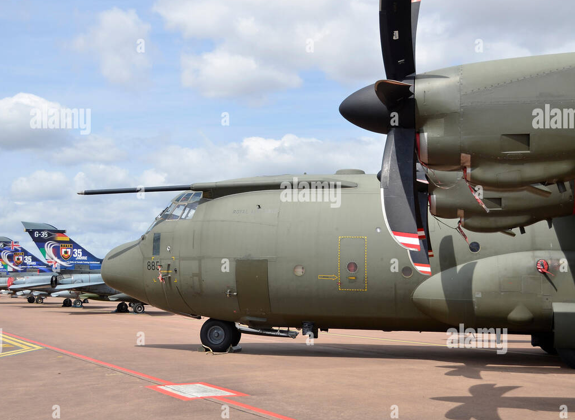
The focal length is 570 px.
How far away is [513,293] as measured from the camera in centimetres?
1269

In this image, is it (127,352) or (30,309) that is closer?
(127,352)

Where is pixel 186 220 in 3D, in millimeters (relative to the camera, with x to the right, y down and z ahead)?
(-2856, 298, 16252)

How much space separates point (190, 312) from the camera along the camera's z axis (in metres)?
16.1

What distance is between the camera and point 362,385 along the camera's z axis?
10.8 m

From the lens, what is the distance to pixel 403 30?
833 centimetres

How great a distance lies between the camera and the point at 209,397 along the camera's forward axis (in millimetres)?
9620

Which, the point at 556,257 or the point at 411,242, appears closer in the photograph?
the point at 411,242

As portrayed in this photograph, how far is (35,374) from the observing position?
40.9 feet

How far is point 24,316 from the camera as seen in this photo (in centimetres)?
3466

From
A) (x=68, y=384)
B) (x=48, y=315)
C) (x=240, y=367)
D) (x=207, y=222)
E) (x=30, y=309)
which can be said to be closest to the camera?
(x=68, y=384)

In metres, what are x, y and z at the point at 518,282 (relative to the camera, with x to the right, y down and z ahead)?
(5.24, 1.65, 12.69)

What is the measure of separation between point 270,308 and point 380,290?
9.81ft

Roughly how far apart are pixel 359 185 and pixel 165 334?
38.9 feet

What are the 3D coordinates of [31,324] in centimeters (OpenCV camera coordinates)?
(-1232, 553, 2788)

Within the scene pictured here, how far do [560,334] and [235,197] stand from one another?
884cm

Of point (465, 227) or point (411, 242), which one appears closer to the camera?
point (411, 242)

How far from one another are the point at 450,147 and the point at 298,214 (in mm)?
7694

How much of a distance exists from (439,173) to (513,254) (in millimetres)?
3178

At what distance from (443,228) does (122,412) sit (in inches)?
342

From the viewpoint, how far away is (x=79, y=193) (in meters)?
16.7

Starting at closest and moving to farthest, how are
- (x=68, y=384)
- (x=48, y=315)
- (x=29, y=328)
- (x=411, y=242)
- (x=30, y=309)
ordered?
(x=411, y=242) → (x=68, y=384) → (x=29, y=328) → (x=48, y=315) → (x=30, y=309)

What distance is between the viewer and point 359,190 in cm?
1510
